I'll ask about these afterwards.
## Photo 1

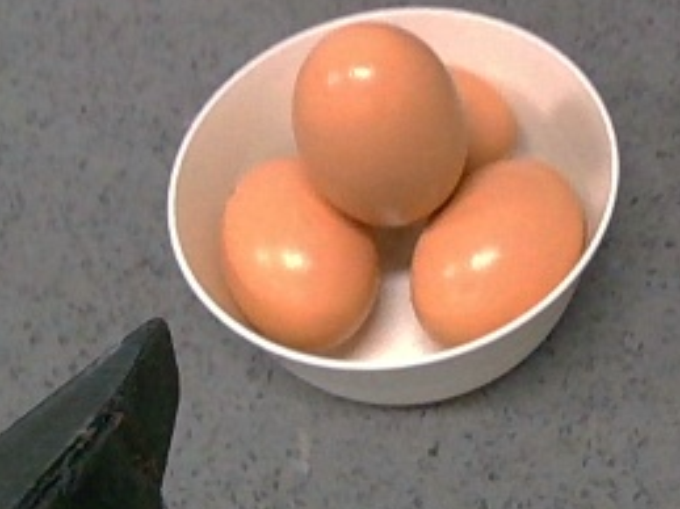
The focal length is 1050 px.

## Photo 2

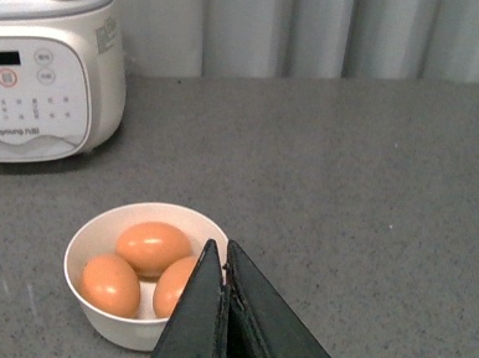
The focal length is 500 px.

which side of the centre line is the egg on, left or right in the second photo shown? Left.
